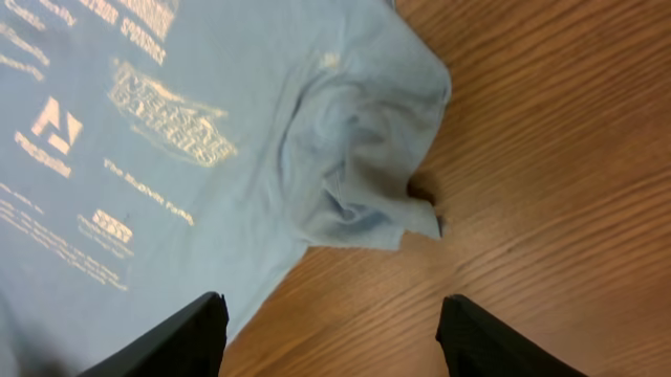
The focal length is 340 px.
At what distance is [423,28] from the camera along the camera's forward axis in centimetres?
24.3

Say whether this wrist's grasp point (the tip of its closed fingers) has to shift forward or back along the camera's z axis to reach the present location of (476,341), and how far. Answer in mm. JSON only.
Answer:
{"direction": "back", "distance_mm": 22}

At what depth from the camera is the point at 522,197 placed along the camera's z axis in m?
0.276

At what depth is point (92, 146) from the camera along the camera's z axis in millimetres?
309

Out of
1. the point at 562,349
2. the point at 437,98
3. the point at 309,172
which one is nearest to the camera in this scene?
the point at 437,98

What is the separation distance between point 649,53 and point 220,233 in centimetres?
36.3

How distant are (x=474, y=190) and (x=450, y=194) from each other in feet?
0.064

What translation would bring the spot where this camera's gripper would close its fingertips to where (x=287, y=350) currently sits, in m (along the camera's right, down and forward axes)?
(-0.048, 0.141, 0.270)

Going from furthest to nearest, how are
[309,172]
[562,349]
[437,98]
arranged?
[562,349] > [309,172] > [437,98]

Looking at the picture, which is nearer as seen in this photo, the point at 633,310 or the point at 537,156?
the point at 537,156

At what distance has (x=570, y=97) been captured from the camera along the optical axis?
0.246 m

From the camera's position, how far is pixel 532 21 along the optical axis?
23.3 centimetres

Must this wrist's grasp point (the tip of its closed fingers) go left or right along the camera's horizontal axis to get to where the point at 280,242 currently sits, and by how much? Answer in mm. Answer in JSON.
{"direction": "left", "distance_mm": 49}

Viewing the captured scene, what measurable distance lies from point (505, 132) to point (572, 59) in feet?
0.212

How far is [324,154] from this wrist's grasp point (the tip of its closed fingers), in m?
0.200

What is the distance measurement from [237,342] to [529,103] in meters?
0.363

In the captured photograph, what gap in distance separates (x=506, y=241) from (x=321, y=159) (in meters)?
0.174

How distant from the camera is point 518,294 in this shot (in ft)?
1.010

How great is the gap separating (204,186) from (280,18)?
0.158 meters

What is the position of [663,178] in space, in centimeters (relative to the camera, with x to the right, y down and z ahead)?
(25.2, -0.7, 25.8)

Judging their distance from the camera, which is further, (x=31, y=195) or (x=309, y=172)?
(x=31, y=195)

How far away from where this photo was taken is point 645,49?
9.08 inches

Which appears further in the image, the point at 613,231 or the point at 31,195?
the point at 31,195

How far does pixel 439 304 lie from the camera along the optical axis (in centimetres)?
32.1

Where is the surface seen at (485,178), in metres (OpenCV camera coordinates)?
(0.124, -0.007, 0.275)

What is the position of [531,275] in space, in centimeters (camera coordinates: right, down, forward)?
(17.6, 7.9, 29.9)

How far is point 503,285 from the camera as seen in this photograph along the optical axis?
1.005 ft
